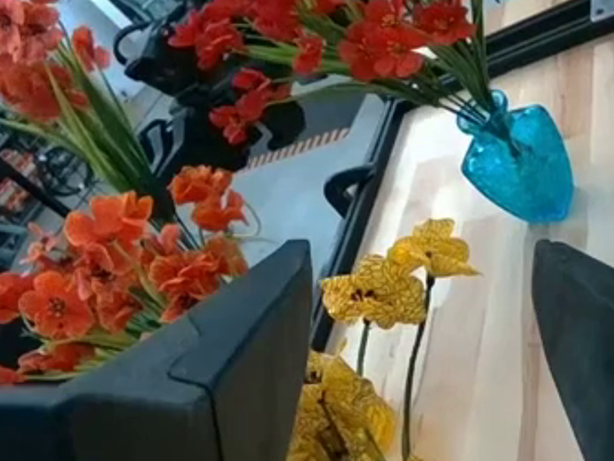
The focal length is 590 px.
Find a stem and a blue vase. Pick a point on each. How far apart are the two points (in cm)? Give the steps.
Stem: at (415, 364), depth ≈ 51.9 cm
Blue vase: at (518, 171), depth ≈ 49.5 cm
Difference in the image plane ≈ 19.0 cm
Depth difference = 51.9 - 49.5 = 2.4 cm
Straight-line distance = √(difference in the image plane² + depth difference²) = √(19.0² + 2.4²) = 19.2 cm
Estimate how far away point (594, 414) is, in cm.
8.2
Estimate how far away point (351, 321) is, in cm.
19.1
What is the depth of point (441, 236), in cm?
19.6
